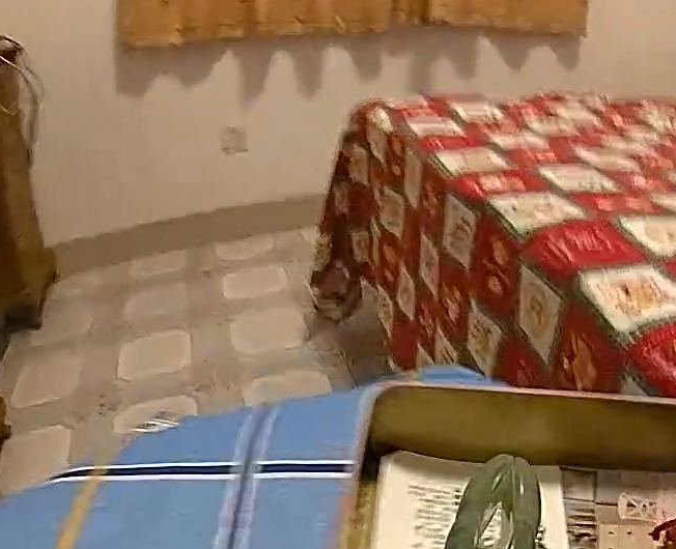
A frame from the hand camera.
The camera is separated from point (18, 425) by 1.32 metres.
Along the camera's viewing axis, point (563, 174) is 0.74 metres out.
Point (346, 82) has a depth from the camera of 2.01 metres.
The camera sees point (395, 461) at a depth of 0.27 metres.
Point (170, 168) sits 2.00 metres from the camera.
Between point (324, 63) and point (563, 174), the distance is 1.39 metres.
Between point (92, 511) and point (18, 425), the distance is 1.24 metres.
